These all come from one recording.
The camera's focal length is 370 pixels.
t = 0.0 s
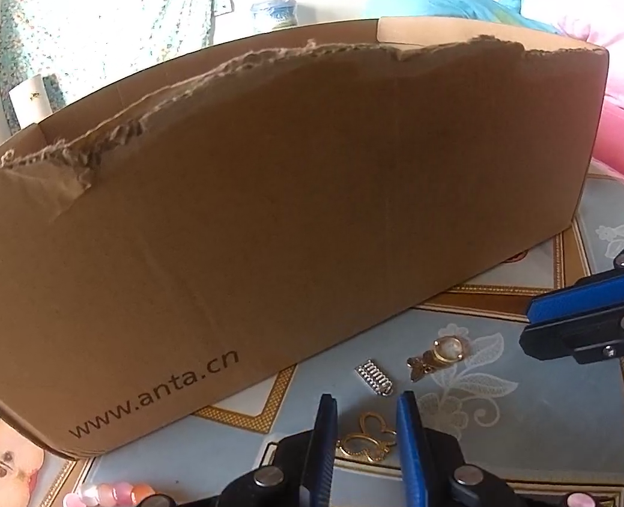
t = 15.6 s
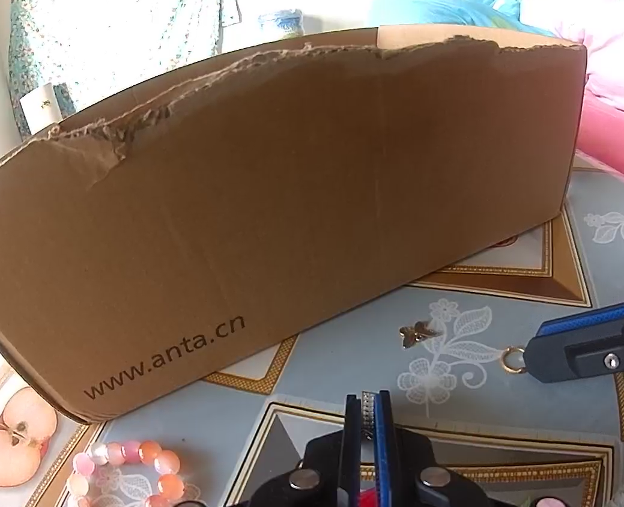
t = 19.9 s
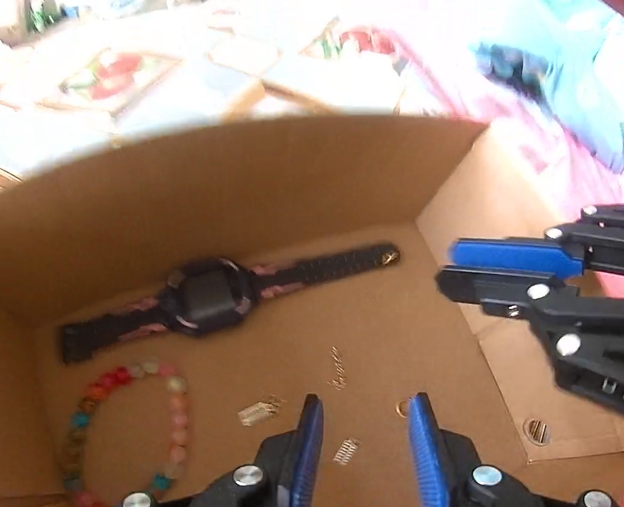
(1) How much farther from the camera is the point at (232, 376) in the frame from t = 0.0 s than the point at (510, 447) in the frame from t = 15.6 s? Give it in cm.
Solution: 3.1 centimetres
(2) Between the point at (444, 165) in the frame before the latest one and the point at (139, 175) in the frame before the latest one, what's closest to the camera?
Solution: the point at (139, 175) in the frame before the latest one
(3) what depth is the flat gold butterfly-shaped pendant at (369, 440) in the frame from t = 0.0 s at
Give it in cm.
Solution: 11.1 centimetres
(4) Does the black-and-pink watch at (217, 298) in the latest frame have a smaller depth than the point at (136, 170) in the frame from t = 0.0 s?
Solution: no
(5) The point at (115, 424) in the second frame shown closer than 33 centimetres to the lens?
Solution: yes
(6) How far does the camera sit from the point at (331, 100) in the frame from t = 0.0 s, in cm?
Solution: 8.8 centimetres
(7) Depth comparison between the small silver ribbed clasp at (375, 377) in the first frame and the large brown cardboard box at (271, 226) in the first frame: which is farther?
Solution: the small silver ribbed clasp
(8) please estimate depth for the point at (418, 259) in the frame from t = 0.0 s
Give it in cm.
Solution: 13.7 centimetres
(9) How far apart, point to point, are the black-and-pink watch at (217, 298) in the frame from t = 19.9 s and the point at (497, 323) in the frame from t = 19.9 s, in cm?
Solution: 18.2 centimetres
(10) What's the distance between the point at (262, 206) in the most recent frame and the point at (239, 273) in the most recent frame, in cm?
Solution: 4.2 centimetres
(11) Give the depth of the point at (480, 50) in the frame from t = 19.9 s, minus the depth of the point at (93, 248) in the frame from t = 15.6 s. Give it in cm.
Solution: 26.1 centimetres
